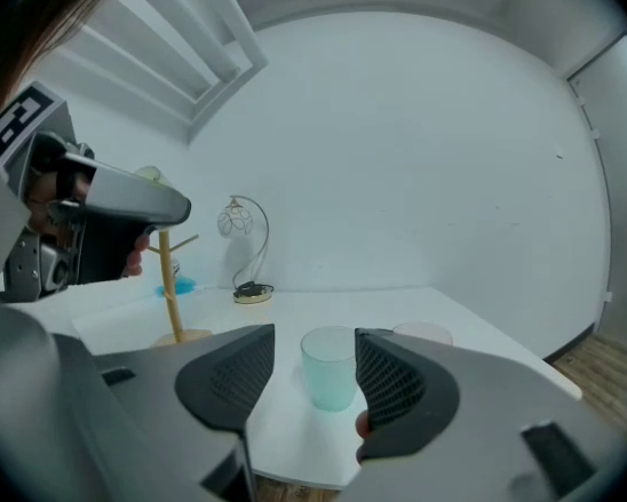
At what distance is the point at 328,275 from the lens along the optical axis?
0.683 metres

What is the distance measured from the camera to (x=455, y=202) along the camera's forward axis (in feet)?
1.837

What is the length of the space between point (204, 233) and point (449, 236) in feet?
3.639

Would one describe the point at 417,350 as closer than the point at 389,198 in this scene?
Yes

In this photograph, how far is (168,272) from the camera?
0.918ft

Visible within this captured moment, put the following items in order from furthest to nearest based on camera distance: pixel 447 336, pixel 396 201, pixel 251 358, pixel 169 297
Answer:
1. pixel 396 201
2. pixel 169 297
3. pixel 447 336
4. pixel 251 358

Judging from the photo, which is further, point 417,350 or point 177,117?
point 177,117

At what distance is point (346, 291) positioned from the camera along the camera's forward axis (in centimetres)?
67.5

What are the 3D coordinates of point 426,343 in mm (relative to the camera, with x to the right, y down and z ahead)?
(59, 50, 76)

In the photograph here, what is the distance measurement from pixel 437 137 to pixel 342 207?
0.521 meters

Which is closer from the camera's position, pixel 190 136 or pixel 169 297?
pixel 169 297

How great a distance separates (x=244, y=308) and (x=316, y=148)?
678 mm

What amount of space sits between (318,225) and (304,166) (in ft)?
0.841

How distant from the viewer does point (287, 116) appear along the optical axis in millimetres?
655

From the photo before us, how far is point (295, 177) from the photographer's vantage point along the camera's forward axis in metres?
0.673

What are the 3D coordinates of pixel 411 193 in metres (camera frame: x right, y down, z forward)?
(0.380, -0.218, 0.594)

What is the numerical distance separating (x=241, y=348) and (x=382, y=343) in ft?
0.244

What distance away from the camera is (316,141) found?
0.643 meters

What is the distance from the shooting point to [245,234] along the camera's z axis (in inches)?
23.48

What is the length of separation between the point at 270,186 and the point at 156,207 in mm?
650

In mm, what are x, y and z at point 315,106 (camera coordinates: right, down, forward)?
(8, -646, 628)

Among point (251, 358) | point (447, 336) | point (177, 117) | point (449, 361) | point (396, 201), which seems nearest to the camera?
point (449, 361)

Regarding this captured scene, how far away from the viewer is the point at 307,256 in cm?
69.3
